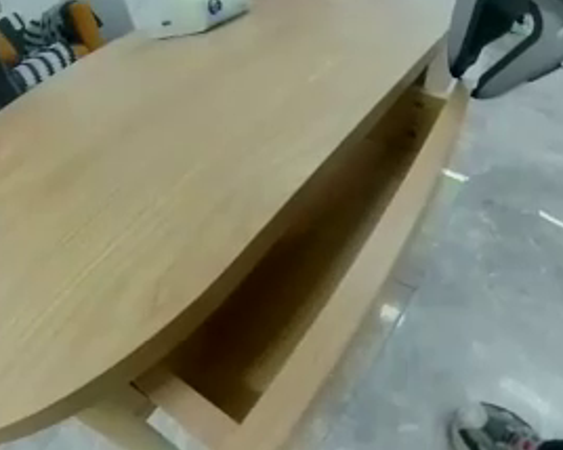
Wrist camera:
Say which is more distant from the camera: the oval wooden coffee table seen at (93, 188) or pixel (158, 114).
pixel (158, 114)
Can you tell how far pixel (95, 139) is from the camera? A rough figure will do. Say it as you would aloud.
two hundred nine millimetres
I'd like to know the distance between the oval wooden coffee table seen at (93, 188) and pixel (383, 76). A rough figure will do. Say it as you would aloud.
two hundred eight millimetres
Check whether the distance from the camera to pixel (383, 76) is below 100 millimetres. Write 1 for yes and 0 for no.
0
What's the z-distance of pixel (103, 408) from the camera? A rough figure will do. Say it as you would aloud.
one hundred forty-eight millimetres
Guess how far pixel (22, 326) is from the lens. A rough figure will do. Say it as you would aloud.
ninety-nine millimetres
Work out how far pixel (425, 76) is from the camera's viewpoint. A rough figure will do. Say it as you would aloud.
three hundred fifteen millimetres
